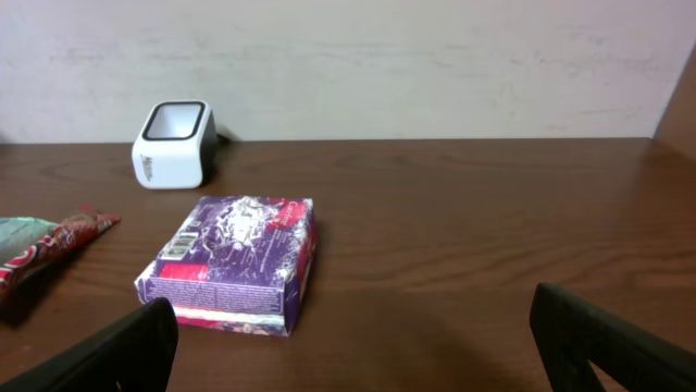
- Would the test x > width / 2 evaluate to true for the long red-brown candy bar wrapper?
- No
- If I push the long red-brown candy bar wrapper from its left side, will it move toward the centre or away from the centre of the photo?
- Toward the centre
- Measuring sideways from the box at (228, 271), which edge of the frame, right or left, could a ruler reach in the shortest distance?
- Left
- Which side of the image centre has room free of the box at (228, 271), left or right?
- Right
